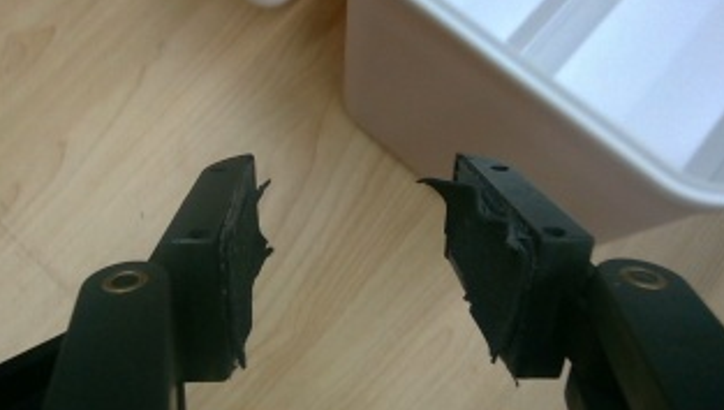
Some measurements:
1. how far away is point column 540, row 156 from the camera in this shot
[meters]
0.181 meters
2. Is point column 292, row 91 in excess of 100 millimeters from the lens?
Yes
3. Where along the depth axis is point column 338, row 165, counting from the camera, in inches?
11.0 inches
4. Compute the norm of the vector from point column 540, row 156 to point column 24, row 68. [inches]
11.4 inches
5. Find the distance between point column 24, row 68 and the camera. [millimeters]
282 millimeters
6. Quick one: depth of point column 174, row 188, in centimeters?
26.8 centimeters
